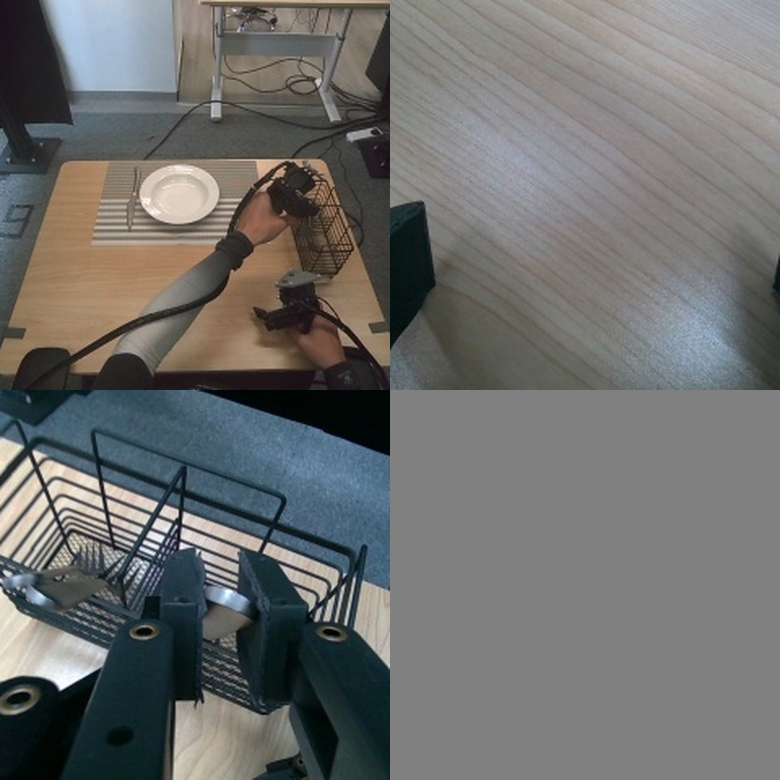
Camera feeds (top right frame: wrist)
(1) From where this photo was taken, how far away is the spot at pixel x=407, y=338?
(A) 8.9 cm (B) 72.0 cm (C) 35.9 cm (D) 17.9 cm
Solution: (A) 8.9 cm
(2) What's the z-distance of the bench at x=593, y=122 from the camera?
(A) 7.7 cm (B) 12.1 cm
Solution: (B) 12.1 cm
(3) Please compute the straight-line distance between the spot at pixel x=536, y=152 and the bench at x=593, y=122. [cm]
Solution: 2.2 cm
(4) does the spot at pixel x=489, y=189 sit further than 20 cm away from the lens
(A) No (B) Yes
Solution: (A) No
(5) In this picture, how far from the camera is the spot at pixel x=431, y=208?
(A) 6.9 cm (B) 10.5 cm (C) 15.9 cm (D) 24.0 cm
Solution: (B) 10.5 cm
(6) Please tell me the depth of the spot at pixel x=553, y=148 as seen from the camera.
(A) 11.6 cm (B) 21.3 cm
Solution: (A) 11.6 cm
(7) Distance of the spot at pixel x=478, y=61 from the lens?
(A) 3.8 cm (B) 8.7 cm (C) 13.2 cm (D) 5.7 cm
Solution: (C) 13.2 cm
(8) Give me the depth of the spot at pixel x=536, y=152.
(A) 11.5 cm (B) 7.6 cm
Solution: (A) 11.5 cm
